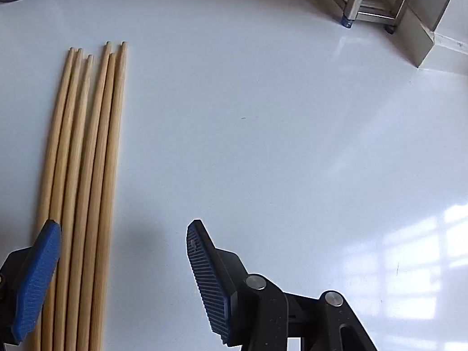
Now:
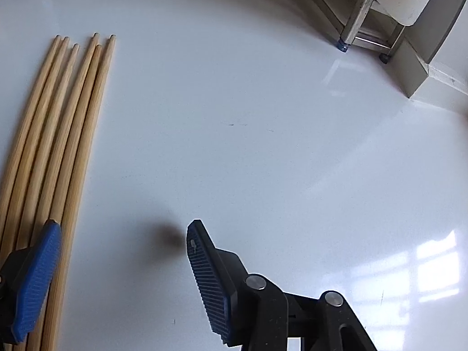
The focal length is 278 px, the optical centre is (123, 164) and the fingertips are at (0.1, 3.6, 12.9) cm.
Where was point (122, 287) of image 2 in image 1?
[154, 278]
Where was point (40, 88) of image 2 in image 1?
[63, 102]
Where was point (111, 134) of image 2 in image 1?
[135, 138]
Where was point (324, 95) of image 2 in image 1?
[333, 75]
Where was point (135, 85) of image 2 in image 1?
[151, 89]
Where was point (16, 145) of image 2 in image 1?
[48, 158]
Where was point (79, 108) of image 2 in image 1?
[102, 117]
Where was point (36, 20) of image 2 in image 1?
[48, 31]
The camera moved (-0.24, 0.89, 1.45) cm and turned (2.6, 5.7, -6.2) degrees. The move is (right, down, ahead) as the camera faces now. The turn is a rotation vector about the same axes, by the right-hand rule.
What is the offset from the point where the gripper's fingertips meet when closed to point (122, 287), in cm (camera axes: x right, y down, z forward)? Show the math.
Match in image 1: (154, 278)
Lens distortion: small
Corrected for the turn = (154, 278) rotated by (-2.6, -5.7, 6.2) degrees = (113, 294)
Disparity in x = 113 - 122 = -9 px, too small to triangulate
Depth ≈ 11.8 cm
Right of the camera ≈ -0.1 cm
Down from the camera ≈ 5.6 cm
Offset = (right, down, depth) - fingertips = (-0.1, 5.6, 11.8) - (0.1, 3.6, 12.9) = (-0.2, 2.0, -1.1) cm
Is that point where the fingertips would close? maybe
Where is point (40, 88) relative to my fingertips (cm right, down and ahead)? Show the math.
Match in image 1: (63, 102)
Lens distortion: too large to triangulate
Depth ≈ 17.2 cm
Right of the camera ≈ -5.4 cm
Down from the camera ≈ -4.9 cm
Offset = (right, down, depth) - fingertips = (-5.4, -4.9, 17.2) - (0.1, 3.6, 12.9) = (-5.5, -8.5, 4.3) cm
Is that point where the fingertips would close? no
